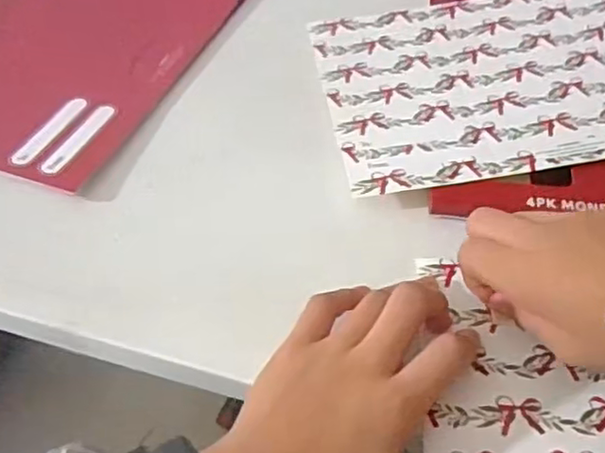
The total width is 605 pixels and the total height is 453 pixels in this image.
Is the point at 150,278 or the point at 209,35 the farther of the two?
the point at 209,35

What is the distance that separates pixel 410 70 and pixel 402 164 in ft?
0.291

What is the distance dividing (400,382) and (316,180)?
15.3 centimetres

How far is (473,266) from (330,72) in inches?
7.54

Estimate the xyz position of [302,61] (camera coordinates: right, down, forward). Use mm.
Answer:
(1, -110, 433)

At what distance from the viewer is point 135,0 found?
0.478 m

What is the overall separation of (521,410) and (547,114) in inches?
7.44

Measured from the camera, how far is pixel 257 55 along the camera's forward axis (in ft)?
1.442

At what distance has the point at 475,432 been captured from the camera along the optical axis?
275 mm

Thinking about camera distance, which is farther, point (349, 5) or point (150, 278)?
point (349, 5)

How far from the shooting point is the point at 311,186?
37.5 centimetres

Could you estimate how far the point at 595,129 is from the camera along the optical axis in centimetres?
37.1

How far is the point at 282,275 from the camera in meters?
0.342

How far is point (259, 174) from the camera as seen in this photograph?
0.383 m

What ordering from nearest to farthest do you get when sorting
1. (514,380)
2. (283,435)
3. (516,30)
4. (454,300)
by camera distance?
1. (283,435)
2. (514,380)
3. (454,300)
4. (516,30)

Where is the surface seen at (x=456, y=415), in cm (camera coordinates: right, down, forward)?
(6.9, 8.4, 28.0)

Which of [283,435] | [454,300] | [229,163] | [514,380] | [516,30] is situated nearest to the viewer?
[283,435]

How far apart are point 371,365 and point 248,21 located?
29.3cm

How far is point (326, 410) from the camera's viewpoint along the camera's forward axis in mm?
254

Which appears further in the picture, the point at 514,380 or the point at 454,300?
the point at 454,300

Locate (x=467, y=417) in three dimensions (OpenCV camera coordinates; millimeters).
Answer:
(74, 85, 280)

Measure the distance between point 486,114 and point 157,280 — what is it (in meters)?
0.218

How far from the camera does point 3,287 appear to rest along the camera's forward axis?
0.326 metres
